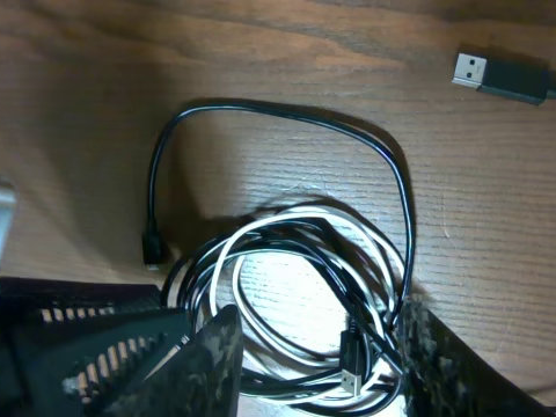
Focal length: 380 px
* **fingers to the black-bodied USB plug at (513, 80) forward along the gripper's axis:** 10.0 cm
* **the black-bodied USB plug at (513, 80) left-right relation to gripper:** right
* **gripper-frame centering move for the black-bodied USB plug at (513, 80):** 8.7 cm right and 5.4 cm up
